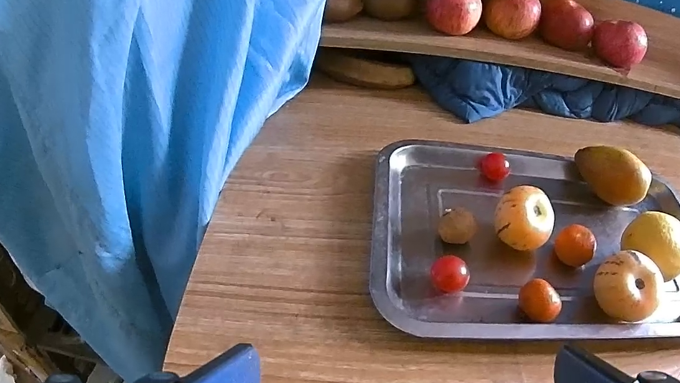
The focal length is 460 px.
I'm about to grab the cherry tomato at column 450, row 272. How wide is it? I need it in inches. My estimate is 1.0 in.
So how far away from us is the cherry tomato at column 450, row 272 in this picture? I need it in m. Somewhere near 0.298 m.
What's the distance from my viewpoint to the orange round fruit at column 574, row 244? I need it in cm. Approximately 32.9 cm.
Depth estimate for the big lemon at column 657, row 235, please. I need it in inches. It's about 12.0 in away.
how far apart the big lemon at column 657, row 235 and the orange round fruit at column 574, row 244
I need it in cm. 6.4 cm or so.
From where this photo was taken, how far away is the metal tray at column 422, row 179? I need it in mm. Roughly 389 mm.
